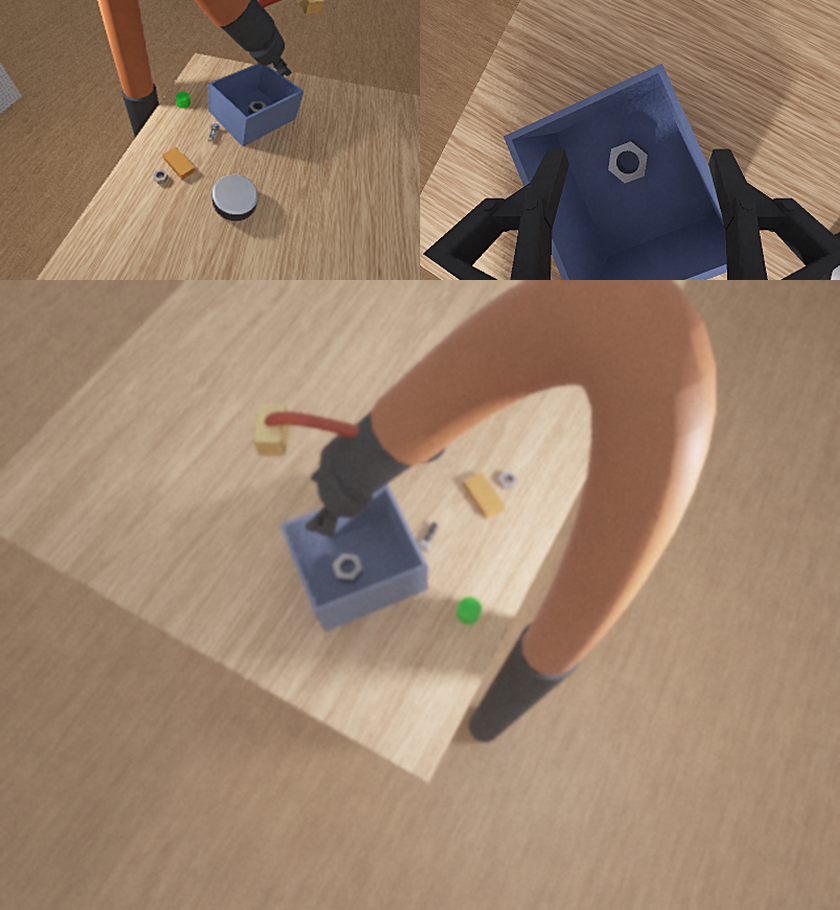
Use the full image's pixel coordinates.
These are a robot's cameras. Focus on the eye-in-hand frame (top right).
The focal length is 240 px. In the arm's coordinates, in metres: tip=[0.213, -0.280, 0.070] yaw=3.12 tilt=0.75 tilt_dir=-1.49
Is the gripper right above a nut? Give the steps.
Nut: pixel (621, 169)
Going straight down, the gripper lands at: (652, 133)
Offset right in the image ≈ -0.032 m
Offset up in the image ≈ -0.039 m
Image right, in the arm's axes = (cos(yaw), sin(yaw)) = (cos(3.12), sin(3.12)) = (-1.000, 0.022)
Image up, in the arm's axes = (-sin(yaw), cos(yaw)) = (-0.022, -1.000)
Move = offset right · image right + offset up · image up = -0.032 · (-1.000, 0.022) + (-0.039) · (-0.022, -1.000) = (0.033, 0.038) m
Target = tip + move = (0.213, -0.280) + (0.033, 0.038) = (0.246, -0.242) m
Distance to move = √(0.033² + 0.038²) = 0.050 m
Lined up (within 0.02 m)? 0.050 ≥ 0.02, so no
